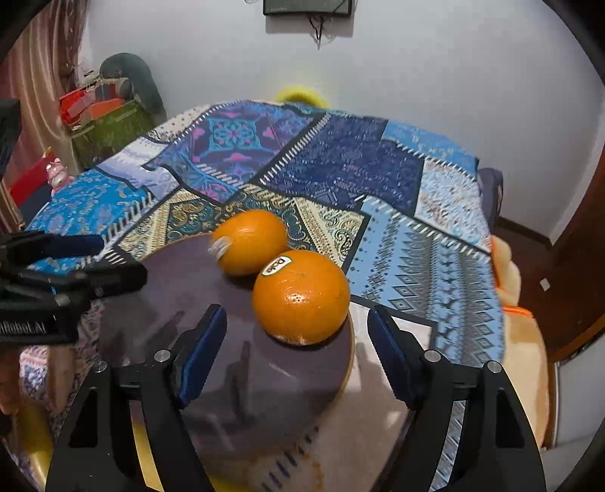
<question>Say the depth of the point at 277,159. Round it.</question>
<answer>13 in</answer>
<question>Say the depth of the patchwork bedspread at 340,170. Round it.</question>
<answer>12 in</answer>
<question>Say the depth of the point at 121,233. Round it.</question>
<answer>9 in</answer>
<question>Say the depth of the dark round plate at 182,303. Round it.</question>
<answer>7 in</answer>
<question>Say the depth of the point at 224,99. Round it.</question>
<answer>42 in</answer>
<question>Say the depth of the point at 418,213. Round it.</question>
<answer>11 in</answer>
